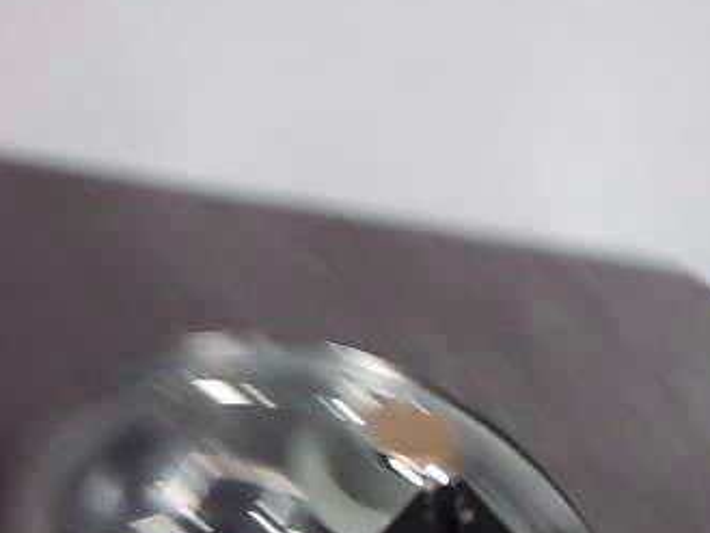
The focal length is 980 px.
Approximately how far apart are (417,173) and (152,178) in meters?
0.275

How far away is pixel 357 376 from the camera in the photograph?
0.466m

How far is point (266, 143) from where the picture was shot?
2.971 ft

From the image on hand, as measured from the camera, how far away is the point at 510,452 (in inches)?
18.02

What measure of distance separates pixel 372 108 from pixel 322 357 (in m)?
0.498

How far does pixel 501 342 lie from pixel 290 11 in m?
0.328

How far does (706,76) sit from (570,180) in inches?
7.25

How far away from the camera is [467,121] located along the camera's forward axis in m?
0.972

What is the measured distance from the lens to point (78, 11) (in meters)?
0.769

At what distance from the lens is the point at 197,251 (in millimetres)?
770

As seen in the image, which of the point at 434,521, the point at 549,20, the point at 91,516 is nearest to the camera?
the point at 434,521

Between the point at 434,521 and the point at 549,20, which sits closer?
the point at 434,521

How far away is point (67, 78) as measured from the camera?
799 millimetres

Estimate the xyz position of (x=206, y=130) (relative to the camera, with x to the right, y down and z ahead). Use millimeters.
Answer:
(-128, -118, 875)

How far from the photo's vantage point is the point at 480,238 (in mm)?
1001

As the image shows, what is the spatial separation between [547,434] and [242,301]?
0.253m

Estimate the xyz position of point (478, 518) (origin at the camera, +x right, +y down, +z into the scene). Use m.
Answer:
(0.015, 0.030, 0.115)

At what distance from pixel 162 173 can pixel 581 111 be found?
0.436 m

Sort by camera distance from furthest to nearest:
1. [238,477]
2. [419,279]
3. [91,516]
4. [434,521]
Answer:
[419,279]
[238,477]
[91,516]
[434,521]

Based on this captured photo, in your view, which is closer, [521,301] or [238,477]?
[238,477]

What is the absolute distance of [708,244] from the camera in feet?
4.068

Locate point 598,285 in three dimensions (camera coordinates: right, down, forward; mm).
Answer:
(258, 20, 1019)

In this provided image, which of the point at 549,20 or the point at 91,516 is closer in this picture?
the point at 91,516
